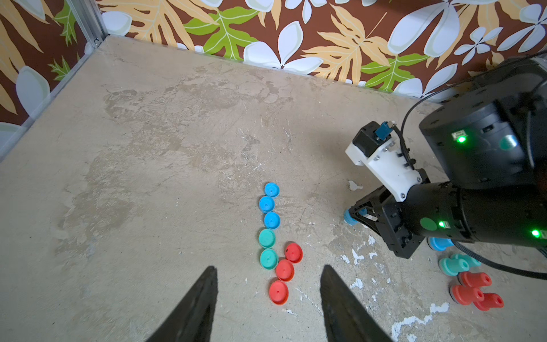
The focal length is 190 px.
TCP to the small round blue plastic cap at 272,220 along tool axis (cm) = 18
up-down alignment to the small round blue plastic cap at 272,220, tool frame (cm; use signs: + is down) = 12
